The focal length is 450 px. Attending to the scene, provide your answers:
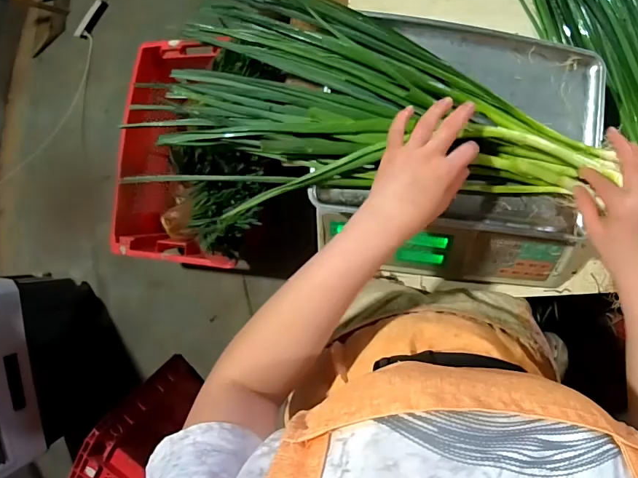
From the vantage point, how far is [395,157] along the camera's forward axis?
42.3cm

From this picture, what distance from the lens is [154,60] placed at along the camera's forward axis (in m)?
1.26

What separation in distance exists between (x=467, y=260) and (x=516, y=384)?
0.32 m

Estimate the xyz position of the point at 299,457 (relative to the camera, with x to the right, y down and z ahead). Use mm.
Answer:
(-16, 121, 231)

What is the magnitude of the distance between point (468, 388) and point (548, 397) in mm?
51

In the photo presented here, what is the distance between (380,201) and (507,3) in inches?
17.64

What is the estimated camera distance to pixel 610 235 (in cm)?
36.3

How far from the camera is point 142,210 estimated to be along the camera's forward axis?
4.449ft

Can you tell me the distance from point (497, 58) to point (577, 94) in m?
0.11

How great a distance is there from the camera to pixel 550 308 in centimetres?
128.7

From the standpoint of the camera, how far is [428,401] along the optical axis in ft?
0.77

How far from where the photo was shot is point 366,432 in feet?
0.75

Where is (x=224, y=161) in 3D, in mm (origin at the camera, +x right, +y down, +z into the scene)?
(-219, -172, 1000)

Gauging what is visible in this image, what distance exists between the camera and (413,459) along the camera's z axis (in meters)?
0.21

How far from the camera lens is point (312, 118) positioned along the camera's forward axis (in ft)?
1.61

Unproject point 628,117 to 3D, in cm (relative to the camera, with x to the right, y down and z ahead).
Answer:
(43.8, -18.2, 52.3)
